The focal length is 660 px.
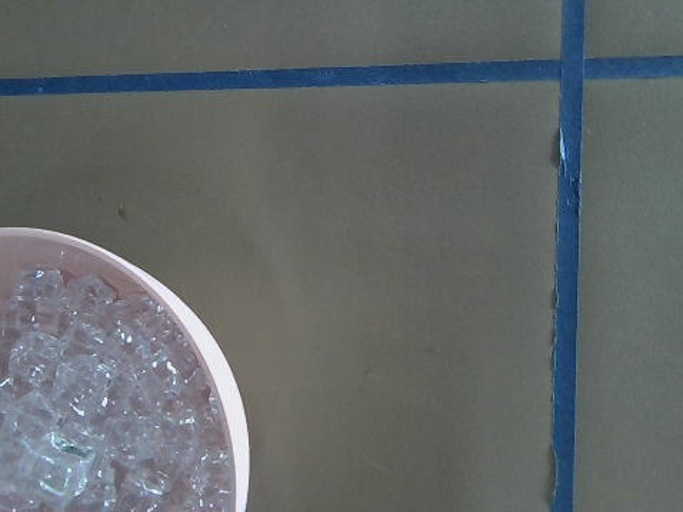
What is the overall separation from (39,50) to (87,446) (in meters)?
0.23

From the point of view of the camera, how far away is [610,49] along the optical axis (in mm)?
327

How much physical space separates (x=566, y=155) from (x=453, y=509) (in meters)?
0.18

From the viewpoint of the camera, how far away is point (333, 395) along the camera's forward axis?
0.34 meters

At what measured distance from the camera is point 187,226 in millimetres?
359

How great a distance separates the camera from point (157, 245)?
0.36 metres

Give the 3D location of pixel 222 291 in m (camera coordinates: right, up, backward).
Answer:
(-0.065, -0.019, -0.354)

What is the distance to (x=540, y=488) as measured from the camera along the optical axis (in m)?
0.32

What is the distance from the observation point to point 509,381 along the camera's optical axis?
32.8 cm

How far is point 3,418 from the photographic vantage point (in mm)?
316

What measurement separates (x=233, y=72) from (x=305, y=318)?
140 millimetres

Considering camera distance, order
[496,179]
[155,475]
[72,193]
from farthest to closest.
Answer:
1. [72,193]
2. [496,179]
3. [155,475]

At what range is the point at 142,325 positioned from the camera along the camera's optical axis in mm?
313

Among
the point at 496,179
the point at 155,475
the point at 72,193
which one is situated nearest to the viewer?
the point at 155,475

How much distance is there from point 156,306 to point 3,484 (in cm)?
11.6

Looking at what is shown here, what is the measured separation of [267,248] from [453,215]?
0.321 ft

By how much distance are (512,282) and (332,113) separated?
0.13 metres

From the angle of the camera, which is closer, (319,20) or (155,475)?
(155,475)

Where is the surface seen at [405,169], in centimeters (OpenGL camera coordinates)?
(3.2, 4.4, -34.1)

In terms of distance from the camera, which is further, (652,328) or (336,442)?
(336,442)

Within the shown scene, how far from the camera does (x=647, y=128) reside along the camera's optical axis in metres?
0.32

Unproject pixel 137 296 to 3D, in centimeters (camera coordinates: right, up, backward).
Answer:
(-9.9, -2.0, -31.7)

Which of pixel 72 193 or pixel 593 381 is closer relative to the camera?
pixel 593 381
